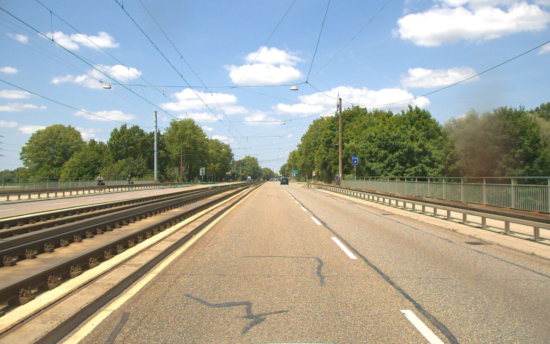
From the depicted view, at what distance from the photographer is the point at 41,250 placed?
912cm

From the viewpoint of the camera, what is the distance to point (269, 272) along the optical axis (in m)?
7.34

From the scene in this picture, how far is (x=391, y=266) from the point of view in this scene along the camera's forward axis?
7961 mm

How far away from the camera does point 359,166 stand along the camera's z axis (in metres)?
64.3

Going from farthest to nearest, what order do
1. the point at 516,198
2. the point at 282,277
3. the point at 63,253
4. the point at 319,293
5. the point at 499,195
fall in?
the point at 499,195
the point at 516,198
the point at 63,253
the point at 282,277
the point at 319,293

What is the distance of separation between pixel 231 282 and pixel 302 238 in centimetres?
483

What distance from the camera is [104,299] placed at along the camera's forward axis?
17.6 feet

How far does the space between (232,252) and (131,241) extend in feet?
7.27

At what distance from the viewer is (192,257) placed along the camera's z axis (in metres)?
8.65

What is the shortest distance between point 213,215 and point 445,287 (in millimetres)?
10327

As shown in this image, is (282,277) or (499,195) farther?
(499,195)

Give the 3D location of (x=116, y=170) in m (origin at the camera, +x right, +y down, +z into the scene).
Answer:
(-26.66, -0.18, 79.38)

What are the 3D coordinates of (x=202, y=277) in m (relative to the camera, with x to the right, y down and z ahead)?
(-1.06, 1.48, 6.99)

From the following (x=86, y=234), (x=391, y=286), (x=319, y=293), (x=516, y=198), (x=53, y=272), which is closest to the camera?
(x=319, y=293)

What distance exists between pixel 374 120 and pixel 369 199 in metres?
32.3

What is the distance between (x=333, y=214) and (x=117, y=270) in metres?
12.4

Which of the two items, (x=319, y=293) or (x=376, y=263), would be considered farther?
(x=376, y=263)

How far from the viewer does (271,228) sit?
43.8 ft

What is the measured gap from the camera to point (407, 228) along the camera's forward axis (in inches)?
535

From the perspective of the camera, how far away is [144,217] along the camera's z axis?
16363 mm

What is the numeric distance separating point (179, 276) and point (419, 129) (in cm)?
5107

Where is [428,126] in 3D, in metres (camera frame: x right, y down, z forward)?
(18.28, -5.18, 55.77)

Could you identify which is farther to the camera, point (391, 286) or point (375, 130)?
point (375, 130)
